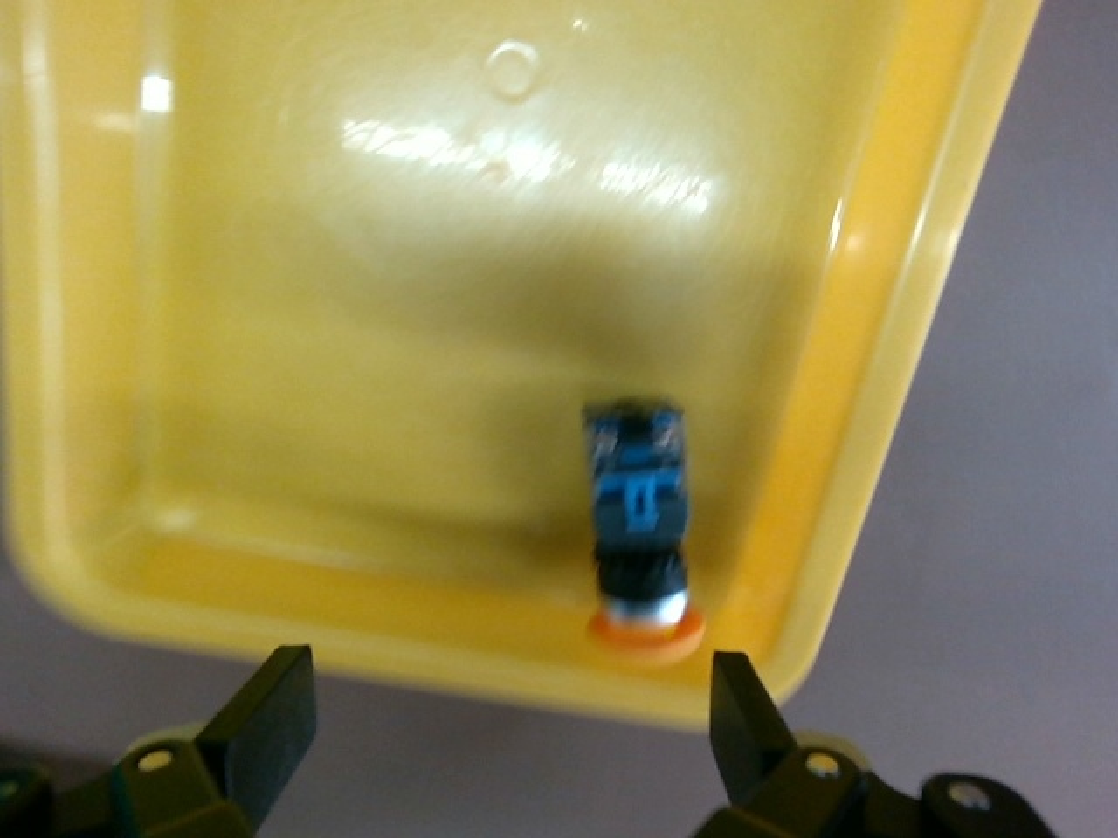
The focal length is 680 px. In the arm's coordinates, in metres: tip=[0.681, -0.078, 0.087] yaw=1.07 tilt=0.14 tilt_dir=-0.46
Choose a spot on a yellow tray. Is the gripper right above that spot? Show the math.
Yellow tray: pixel (336, 252)
Spot straight below the gripper: (529, 532)
Error right in the image ~ -0.059 m
Error up in the image ~ 0.098 m
Image right, in the arm's axes = (cos(yaw), sin(yaw)) = (cos(1.07), sin(1.07)) = (0.480, 0.877)
Image up, in the arm's axes = (-sin(yaw), cos(yaw)) = (-0.877, 0.480)
Move = error right * image right + error up * image up = -0.059 * (0.480, 0.877) + 0.098 * (-0.877, 0.480) = (-0.114, -0.005) m
Goal = tip + move = (0.681, -0.078) + (-0.114, -0.005) = (0.567, -0.083) m
Distance to move = sqrt((-0.114)**2 + (-0.005)**2) = 0.114 m
Lined up (within 0.02 m)? 0.114 >= 0.02, so no
